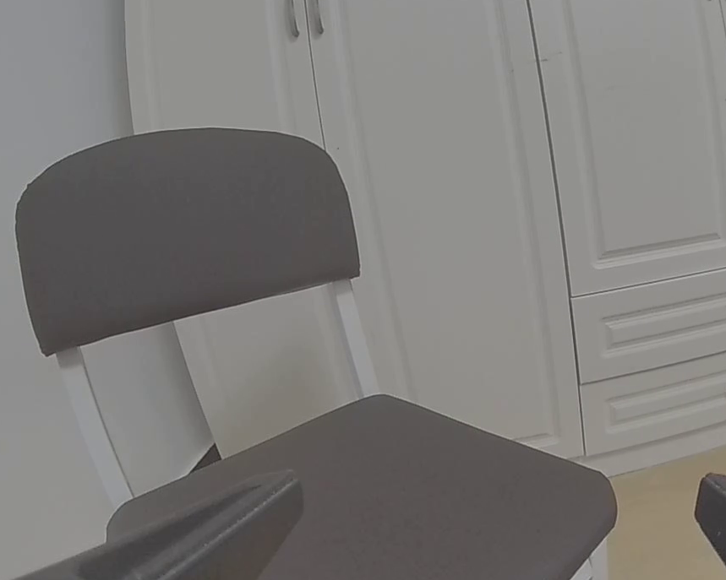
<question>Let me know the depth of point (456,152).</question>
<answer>about 733 millimetres</answer>
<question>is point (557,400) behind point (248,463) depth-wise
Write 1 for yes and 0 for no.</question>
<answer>1</answer>
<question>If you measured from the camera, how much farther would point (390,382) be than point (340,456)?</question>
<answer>about 414 millimetres</answer>
